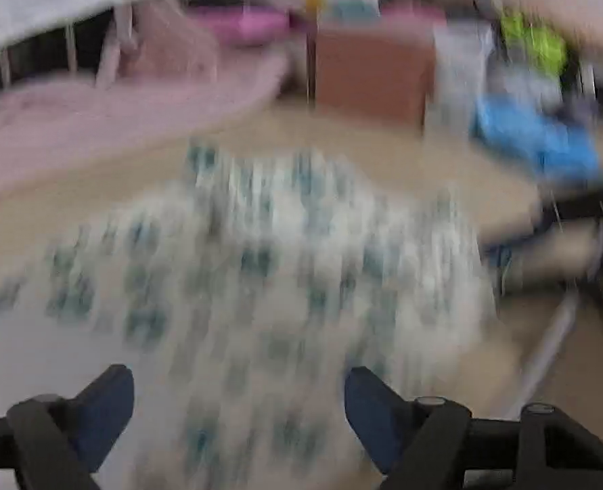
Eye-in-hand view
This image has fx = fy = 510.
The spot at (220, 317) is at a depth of 12 inches.
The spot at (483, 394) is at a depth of 10 inches.
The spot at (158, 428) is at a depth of 9 inches.
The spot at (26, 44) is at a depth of 28 inches.
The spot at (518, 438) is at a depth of 3 inches.
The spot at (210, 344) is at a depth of 11 inches.
